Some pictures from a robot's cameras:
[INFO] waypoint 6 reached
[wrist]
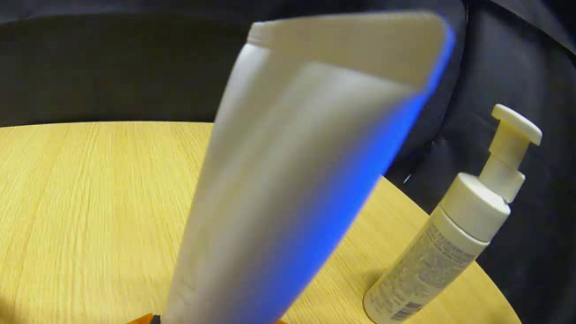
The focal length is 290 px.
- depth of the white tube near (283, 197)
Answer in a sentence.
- The camera is 59 mm from the white tube near (283, 197).
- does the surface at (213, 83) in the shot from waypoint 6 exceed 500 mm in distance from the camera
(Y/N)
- N
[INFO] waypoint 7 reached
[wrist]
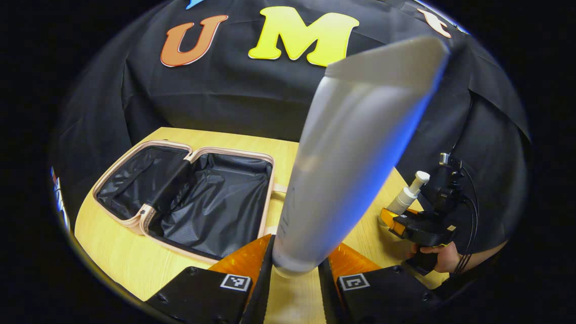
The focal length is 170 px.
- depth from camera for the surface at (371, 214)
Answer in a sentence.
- It's roughly 353 mm from the lens.
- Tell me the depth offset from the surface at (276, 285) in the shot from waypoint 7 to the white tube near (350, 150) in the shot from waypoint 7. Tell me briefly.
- Around -143 mm, I think.
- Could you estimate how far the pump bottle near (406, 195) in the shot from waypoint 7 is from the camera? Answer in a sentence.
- I'd estimate 257 mm.
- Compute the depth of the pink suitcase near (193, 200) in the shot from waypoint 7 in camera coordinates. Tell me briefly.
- Depth: 301 mm.
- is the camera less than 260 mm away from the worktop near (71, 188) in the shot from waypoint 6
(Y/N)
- Y
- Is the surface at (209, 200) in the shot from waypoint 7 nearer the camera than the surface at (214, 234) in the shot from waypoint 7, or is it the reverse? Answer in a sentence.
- It looks like the surface at (214, 234) in the shot from waypoint 7 is nearer.
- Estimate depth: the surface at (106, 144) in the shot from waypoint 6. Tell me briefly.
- Roughly 263 mm from the viewpoint.
